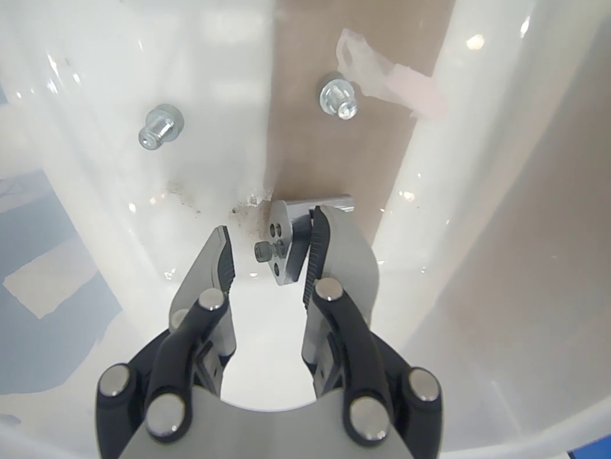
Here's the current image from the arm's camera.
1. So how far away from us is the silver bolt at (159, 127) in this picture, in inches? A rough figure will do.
Roughly 4 inches.
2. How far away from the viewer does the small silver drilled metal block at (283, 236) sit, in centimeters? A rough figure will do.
Estimated at 13 centimeters.
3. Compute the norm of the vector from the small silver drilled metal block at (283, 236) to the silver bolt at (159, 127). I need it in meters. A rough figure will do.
Best guess: 0.07 meters.
